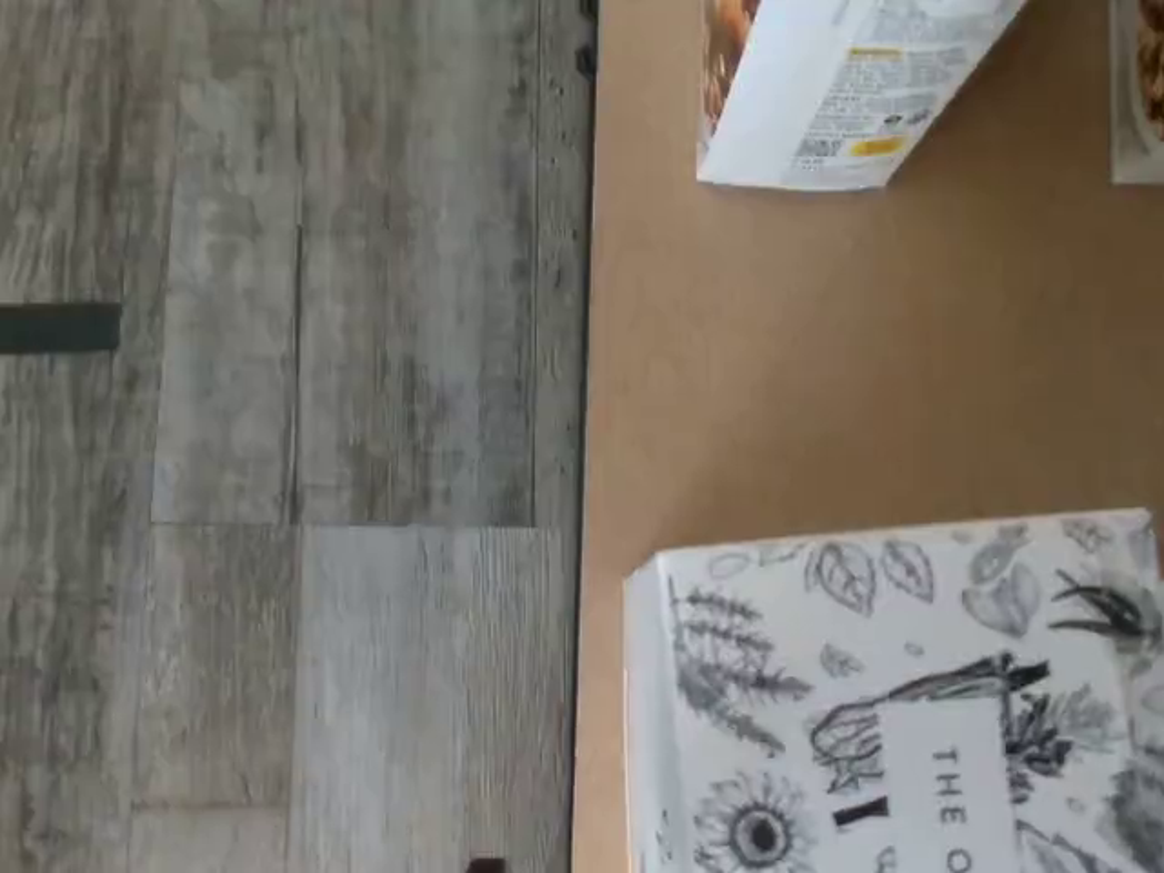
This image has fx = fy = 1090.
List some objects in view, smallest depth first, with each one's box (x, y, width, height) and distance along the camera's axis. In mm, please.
- white food package: [624, 509, 540, 364]; 135 mm
- white food package: [697, 0, 329, 191]; 272 mm

